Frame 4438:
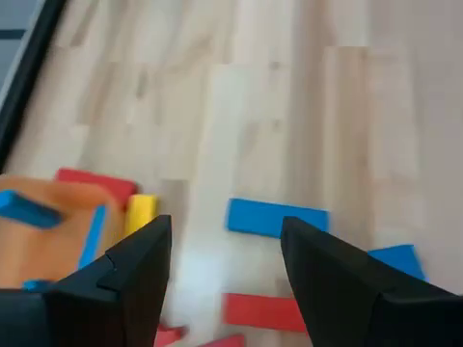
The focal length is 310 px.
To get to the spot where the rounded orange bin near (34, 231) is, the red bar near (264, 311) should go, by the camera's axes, 23.2 cm to the left, 5.3 cm up and 7.3 cm forward.
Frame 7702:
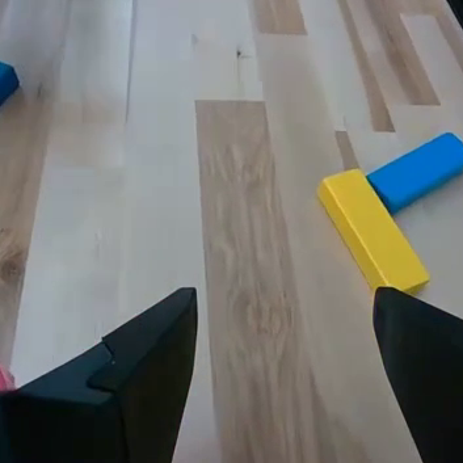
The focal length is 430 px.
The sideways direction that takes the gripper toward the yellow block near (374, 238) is right.
